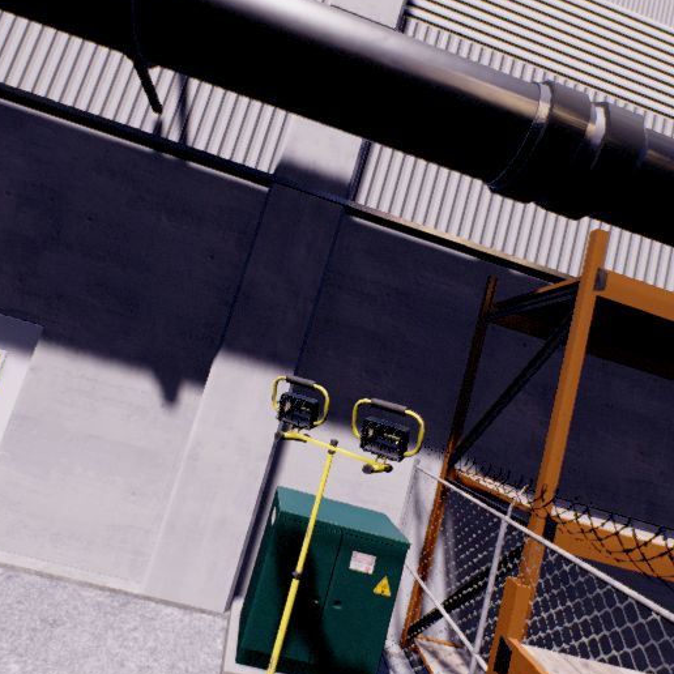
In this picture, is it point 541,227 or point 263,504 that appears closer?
point 263,504

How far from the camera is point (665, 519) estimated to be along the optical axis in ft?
19.4

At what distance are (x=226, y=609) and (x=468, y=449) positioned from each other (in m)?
3.46

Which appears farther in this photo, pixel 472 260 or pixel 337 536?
pixel 472 260

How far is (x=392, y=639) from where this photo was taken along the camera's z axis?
5.12 metres

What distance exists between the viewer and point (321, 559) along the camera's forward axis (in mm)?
3892

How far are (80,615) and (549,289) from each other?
18.8 ft

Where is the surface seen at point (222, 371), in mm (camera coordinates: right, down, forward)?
(-1351, 410, 4853)

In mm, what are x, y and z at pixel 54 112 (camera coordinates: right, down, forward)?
(-3418, -2699, 4894)

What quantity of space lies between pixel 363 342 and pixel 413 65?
3032 mm

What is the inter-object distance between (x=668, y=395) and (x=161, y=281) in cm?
704

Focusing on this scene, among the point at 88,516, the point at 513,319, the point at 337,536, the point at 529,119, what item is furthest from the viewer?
the point at 513,319

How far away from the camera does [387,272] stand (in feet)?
18.2

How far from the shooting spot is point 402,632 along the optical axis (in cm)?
508

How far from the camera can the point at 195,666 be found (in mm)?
3760

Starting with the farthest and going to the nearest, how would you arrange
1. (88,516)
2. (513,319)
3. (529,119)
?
(513,319) → (88,516) → (529,119)

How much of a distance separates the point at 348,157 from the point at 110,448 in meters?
4.59

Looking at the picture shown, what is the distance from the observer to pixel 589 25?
6452 mm

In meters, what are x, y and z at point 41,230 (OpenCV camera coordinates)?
(-3.54, -1.27, 4.84)

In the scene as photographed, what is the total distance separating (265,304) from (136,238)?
1799mm

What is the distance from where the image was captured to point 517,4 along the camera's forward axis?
20.6 feet

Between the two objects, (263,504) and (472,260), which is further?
(472,260)

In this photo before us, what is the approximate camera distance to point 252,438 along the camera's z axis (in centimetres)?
485
